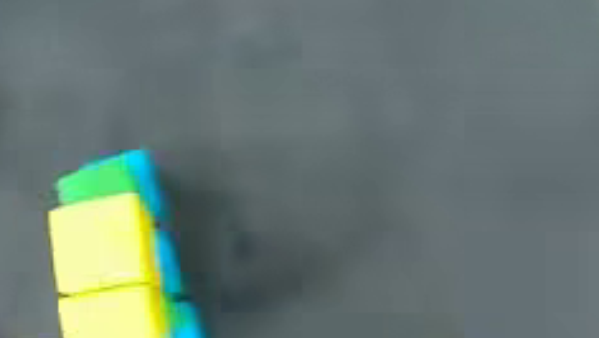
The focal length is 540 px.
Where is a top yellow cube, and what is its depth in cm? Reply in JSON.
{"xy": [102, 240], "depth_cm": 17.3}
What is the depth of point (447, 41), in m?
0.298
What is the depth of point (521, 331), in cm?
25.3
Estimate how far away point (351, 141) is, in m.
0.279
